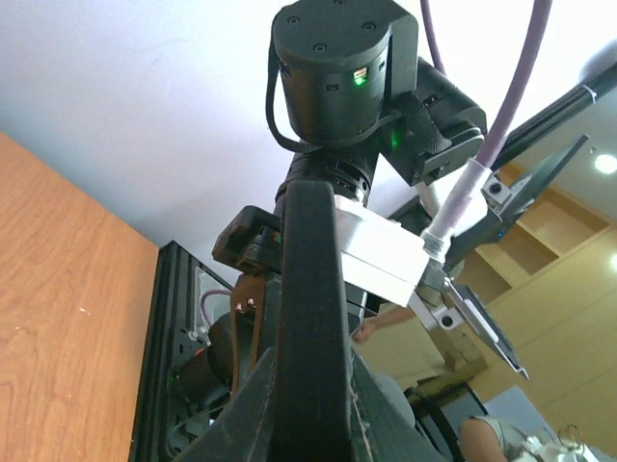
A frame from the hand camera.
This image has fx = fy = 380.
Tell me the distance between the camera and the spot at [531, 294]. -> 275.4 cm
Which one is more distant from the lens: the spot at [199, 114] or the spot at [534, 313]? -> the spot at [534, 313]
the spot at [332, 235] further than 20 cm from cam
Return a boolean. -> false
